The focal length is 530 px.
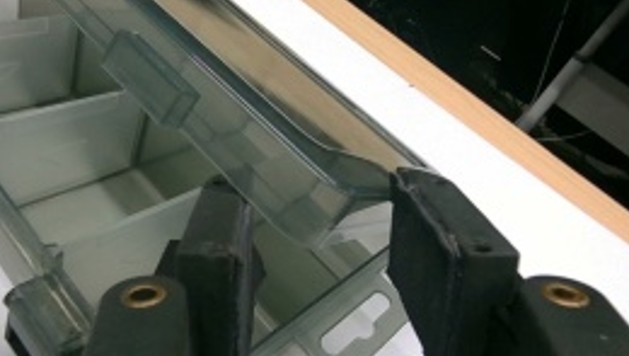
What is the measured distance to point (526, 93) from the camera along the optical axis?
1790 mm

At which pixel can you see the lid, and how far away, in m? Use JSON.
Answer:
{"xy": [168, 49], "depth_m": 0.098}

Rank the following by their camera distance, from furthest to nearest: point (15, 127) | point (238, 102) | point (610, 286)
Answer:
point (610, 286) → point (15, 127) → point (238, 102)

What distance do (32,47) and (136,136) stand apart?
0.052 meters

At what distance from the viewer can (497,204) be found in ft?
0.963

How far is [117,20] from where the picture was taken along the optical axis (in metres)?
0.105

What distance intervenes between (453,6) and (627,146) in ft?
2.284

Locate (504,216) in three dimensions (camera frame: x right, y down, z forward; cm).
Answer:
(10.1, 2.1, 28.8)

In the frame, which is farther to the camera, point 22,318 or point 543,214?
point 543,214

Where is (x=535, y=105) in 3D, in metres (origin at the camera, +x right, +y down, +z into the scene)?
(0.628, -0.208, 1.545)

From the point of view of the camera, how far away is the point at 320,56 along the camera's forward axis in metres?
0.342

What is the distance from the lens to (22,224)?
12.6cm

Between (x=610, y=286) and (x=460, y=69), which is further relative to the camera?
(x=460, y=69)

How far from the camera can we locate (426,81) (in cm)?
42.9

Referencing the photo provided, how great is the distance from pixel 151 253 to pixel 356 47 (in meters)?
0.261

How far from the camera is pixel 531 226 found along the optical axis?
29.2 centimetres

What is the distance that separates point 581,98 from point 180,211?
1561 millimetres

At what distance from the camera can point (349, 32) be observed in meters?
0.440
